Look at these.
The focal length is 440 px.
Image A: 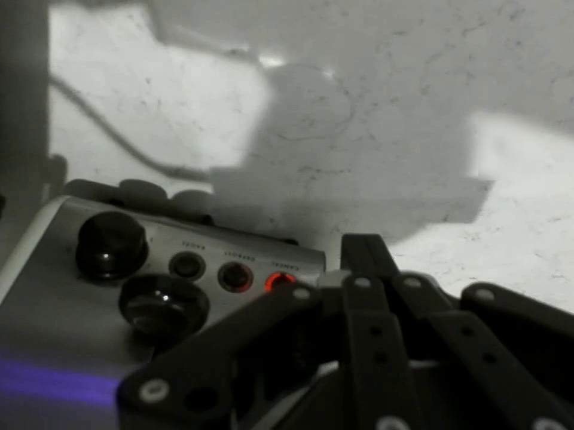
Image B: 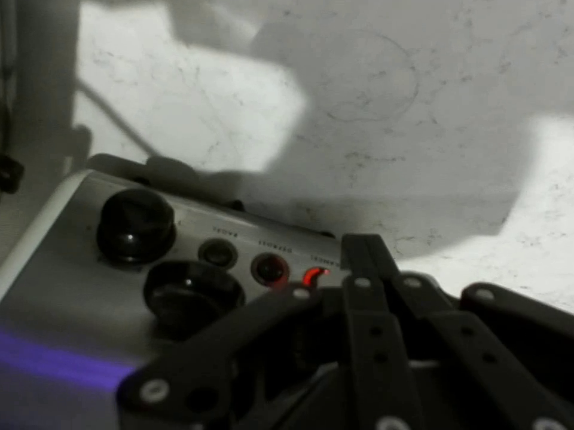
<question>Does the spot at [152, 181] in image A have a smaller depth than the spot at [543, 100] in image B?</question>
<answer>No.</answer>
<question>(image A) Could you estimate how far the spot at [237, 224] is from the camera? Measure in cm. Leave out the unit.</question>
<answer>24.8</answer>
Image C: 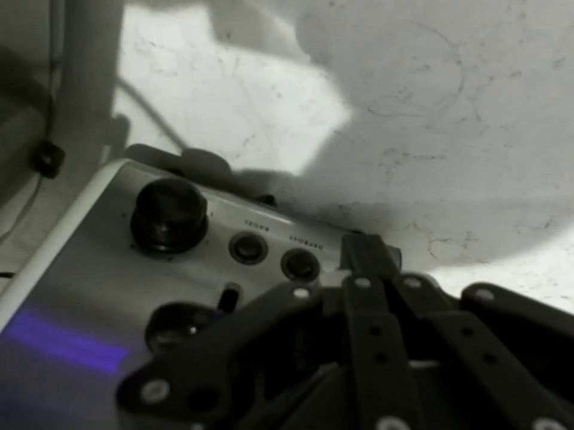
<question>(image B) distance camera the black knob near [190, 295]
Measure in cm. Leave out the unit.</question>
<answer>13.8</answer>
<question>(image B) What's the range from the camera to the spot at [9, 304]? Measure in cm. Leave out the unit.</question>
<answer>14.7</answer>
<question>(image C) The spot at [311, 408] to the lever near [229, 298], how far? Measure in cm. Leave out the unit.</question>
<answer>8.3</answer>
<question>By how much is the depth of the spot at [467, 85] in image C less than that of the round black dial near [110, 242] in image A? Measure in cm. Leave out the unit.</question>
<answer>2.4</answer>
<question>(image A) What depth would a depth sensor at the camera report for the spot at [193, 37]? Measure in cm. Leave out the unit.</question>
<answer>16.8</answer>
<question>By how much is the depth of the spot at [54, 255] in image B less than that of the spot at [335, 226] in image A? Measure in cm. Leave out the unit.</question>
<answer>7.9</answer>
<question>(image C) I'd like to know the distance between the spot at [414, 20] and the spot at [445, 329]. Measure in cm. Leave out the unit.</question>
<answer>10.2</answer>
